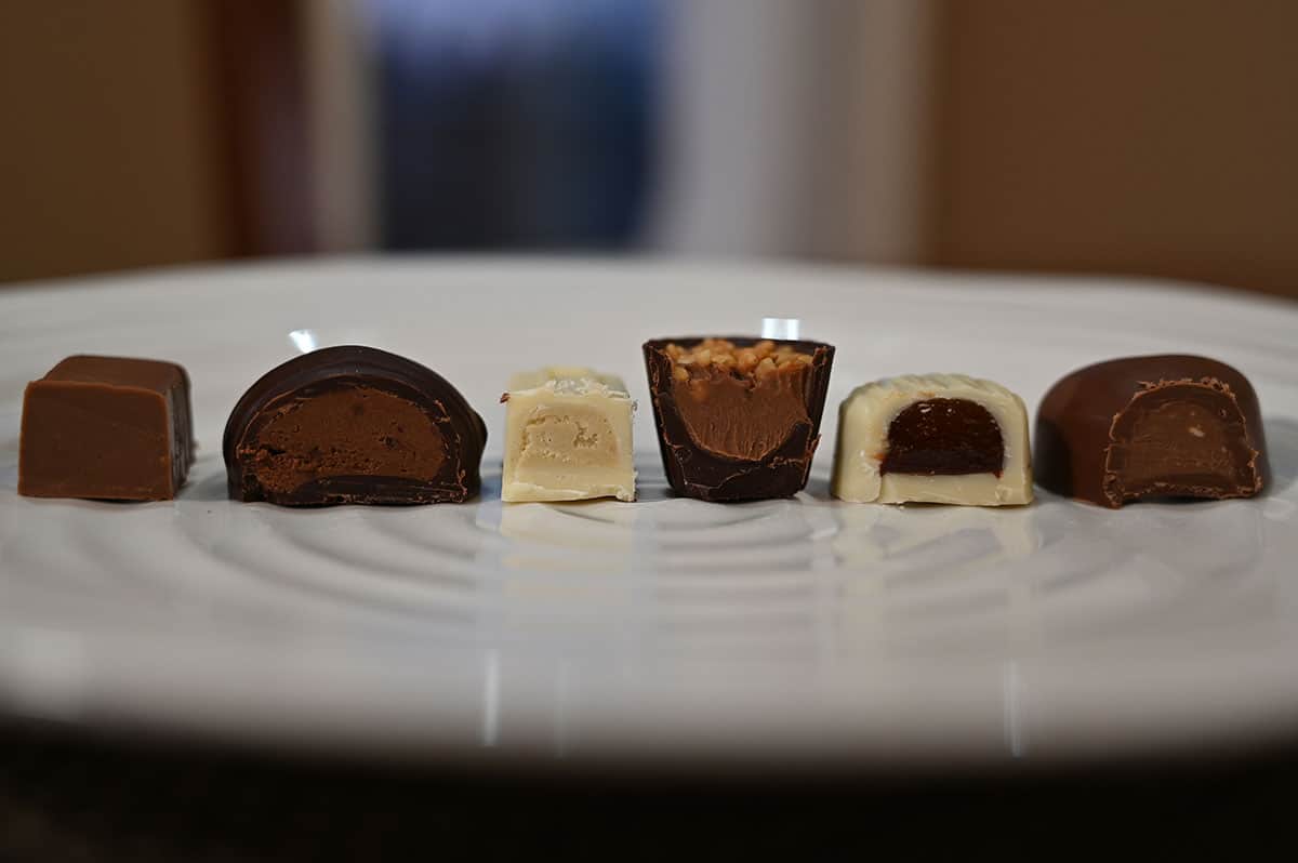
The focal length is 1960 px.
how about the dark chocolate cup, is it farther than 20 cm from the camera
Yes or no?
Yes.
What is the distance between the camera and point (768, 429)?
24.4 cm.
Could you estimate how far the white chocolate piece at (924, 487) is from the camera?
24.3 cm.
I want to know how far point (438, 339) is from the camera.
31.5 cm.
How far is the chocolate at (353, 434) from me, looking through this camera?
23.9 cm.
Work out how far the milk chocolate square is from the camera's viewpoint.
23.7 cm.
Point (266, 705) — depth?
16.8 cm.
